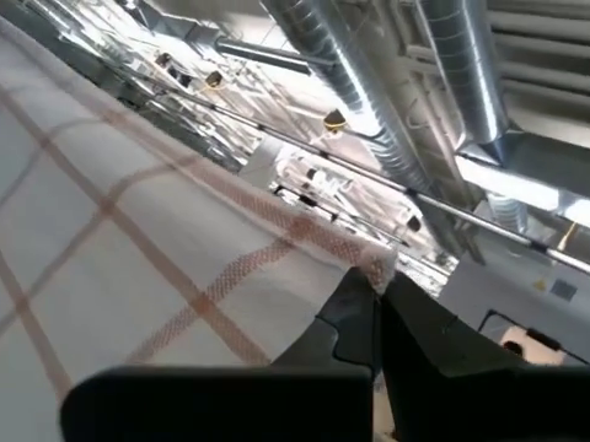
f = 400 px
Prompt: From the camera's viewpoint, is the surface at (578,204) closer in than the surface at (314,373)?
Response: no

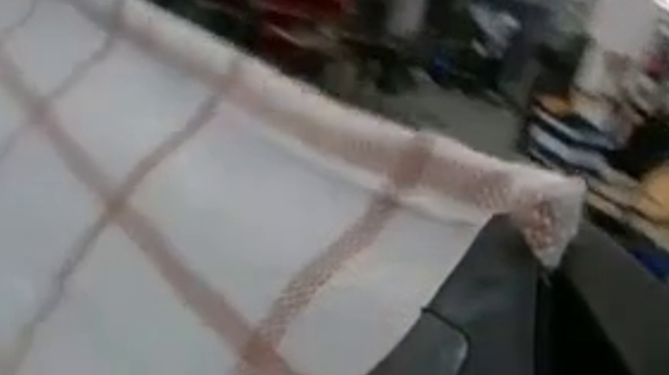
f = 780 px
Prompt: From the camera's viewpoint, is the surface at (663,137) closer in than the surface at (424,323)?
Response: no

